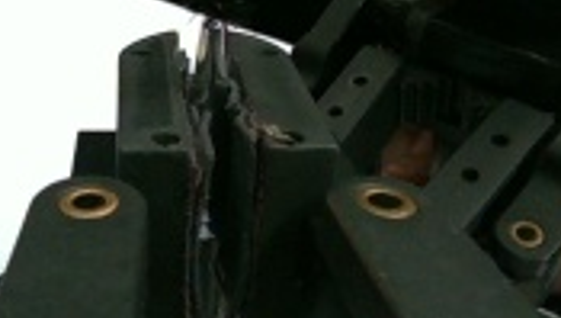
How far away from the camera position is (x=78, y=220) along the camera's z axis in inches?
2.68

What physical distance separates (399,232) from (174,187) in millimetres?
24

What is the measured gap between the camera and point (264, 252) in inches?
3.25

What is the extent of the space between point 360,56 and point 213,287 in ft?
0.277

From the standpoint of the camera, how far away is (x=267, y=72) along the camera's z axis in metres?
0.095

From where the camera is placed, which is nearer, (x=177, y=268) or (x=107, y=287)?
(x=107, y=287)

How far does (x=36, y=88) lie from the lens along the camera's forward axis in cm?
41.6

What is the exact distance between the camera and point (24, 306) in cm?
5.6

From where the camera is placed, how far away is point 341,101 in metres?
0.156

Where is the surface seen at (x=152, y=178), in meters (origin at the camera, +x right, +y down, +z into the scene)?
(-0.014, 0.002, 0.078)

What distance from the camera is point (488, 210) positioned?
0.139 metres

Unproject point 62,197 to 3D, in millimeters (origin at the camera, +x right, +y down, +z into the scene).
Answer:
(-23, 4, 71)

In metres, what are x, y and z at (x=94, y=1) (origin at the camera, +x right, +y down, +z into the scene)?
(-0.144, -0.122, 0.521)

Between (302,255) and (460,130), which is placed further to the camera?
(460,130)

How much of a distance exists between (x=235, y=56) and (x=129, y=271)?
44 millimetres

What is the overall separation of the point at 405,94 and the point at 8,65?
0.332m

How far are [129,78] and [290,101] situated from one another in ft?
0.073

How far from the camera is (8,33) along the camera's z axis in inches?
17.88

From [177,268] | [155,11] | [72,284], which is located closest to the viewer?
[72,284]

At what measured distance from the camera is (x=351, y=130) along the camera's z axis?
0.153 m

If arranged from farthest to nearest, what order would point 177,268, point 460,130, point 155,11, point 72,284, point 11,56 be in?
point 155,11
point 11,56
point 460,130
point 177,268
point 72,284

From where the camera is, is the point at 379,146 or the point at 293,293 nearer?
the point at 293,293
